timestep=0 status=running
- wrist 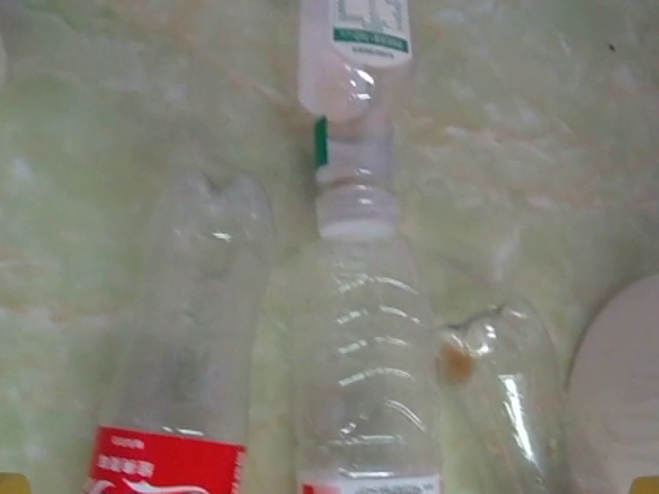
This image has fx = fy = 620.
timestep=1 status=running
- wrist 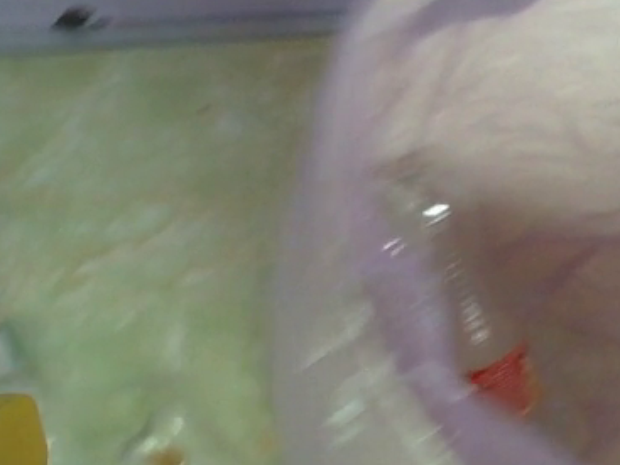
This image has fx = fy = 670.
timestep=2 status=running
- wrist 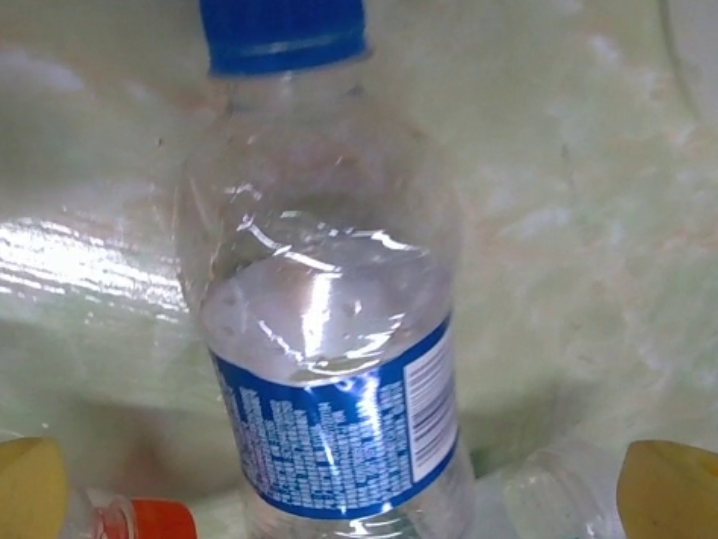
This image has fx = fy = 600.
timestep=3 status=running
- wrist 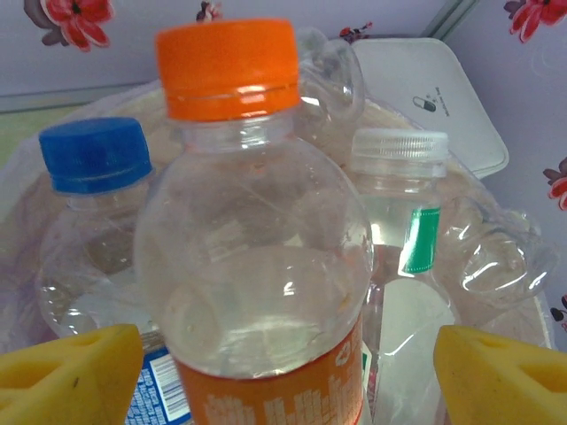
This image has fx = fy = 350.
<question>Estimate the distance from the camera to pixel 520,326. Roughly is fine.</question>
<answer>7 inches.</answer>
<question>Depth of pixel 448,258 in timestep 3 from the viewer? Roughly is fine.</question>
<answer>8 inches.</answer>
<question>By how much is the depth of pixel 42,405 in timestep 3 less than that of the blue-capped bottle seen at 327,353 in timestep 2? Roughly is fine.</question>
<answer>2 inches.</answer>
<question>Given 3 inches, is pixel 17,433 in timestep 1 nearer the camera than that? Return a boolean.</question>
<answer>False</answer>
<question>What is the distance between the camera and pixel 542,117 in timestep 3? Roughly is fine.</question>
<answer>22 inches.</answer>
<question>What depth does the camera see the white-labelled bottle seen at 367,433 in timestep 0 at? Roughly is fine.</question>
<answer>10 inches.</answer>
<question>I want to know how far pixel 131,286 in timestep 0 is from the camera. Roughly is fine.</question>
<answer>12 inches.</answer>
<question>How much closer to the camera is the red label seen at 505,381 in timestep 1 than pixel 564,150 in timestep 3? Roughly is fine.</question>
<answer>6 inches.</answer>
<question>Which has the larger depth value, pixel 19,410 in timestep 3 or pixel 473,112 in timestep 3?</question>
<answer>Pixel 473,112 in timestep 3.</answer>
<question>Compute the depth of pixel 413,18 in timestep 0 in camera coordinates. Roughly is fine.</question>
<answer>16 inches.</answer>
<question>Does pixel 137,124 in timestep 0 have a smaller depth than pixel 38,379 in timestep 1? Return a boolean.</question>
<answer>True</answer>
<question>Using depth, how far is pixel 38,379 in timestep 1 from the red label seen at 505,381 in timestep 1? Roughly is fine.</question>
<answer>11 inches.</answer>
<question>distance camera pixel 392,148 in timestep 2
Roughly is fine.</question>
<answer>6 inches.</answer>
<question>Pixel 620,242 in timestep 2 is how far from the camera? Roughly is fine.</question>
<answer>9 inches.</answer>
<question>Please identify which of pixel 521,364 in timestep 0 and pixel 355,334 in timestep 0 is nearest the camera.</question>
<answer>Pixel 355,334 in timestep 0.</answer>
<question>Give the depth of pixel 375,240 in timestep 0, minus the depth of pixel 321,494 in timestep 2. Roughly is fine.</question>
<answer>6 inches.</answer>
